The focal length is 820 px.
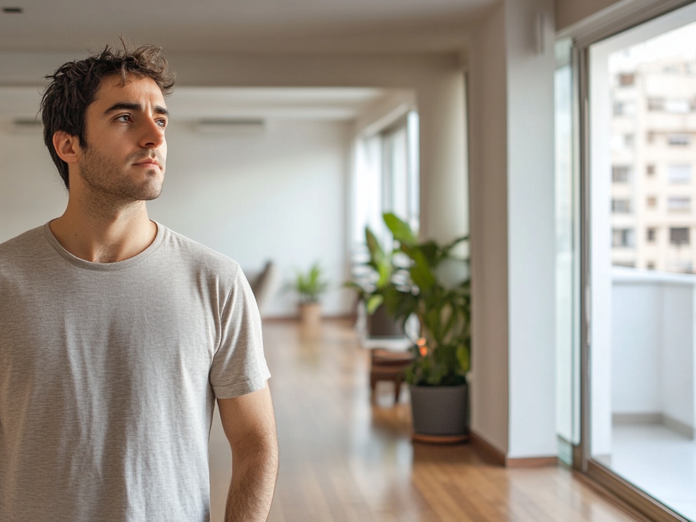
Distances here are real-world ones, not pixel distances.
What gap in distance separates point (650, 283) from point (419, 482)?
1912 millimetres

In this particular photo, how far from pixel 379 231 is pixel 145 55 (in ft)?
29.7

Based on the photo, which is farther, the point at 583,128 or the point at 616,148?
the point at 616,148

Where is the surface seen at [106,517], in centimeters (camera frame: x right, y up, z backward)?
(-36, -38, -119)

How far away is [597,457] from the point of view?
427 centimetres

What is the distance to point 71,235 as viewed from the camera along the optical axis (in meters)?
1.29

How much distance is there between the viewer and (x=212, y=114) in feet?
33.4

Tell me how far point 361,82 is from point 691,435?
2926mm

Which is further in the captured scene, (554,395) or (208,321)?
(554,395)

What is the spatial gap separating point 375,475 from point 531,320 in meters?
1.17

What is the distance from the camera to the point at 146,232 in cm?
132

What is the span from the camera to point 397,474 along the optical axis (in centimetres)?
427

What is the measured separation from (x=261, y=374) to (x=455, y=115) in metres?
4.40

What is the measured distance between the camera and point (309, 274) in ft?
36.8

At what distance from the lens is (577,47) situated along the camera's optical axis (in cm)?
429

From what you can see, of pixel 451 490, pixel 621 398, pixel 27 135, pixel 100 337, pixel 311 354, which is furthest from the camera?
pixel 27 135

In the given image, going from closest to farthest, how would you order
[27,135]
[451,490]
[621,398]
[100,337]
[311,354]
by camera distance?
[100,337]
[451,490]
[621,398]
[311,354]
[27,135]

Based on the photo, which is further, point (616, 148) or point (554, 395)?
point (616, 148)

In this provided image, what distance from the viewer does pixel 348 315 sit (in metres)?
11.6

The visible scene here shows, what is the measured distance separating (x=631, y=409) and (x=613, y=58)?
2053mm

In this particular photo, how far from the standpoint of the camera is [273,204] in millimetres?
11368

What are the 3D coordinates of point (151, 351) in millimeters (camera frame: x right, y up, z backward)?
(-297, -137, -1220)

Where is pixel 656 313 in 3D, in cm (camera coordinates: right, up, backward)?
(182, -31, -490)
